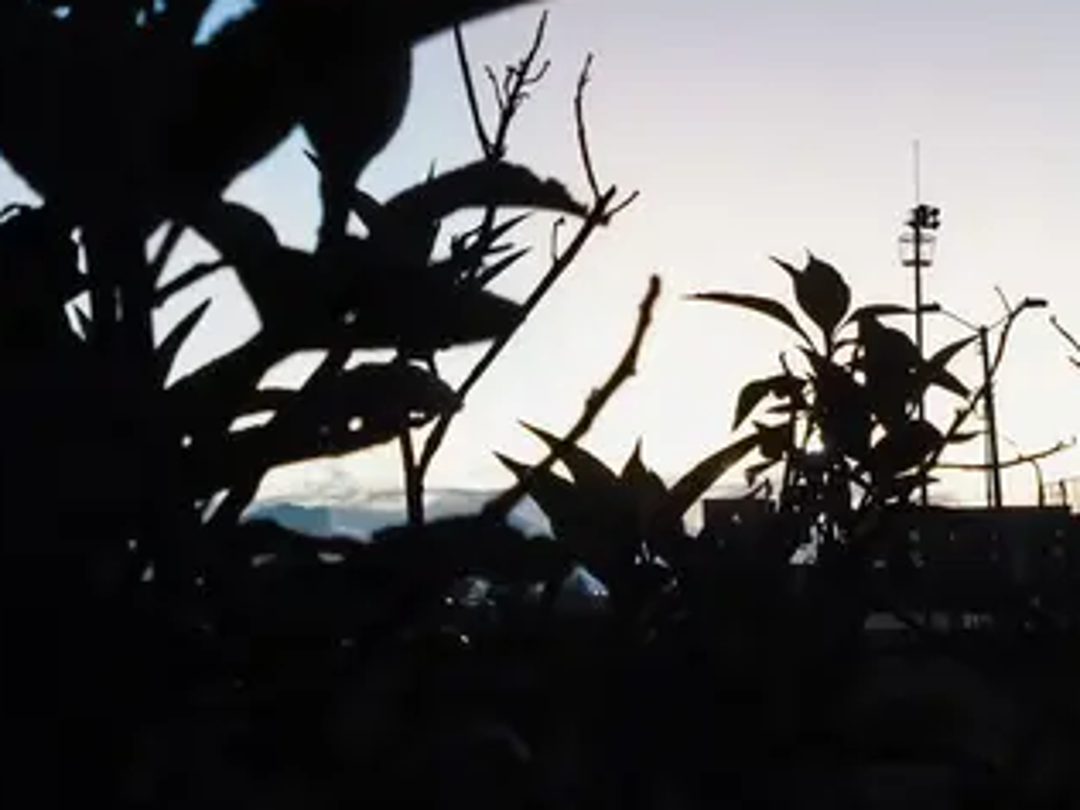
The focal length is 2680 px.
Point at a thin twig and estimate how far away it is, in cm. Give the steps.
Pixel: (517, 322)
Edges: (418, 473), (613, 193)
Size in the image = sqrt((613 - 418)^2 + (473 - 193)^2) = 341 px
Physical size: about 10.0 cm
Distance = focal length * physical size / size in the image = 2680 * 10.0 / 341 = 78.6 cm
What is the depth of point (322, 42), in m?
0.625
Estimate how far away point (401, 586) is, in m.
0.691
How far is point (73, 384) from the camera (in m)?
0.621
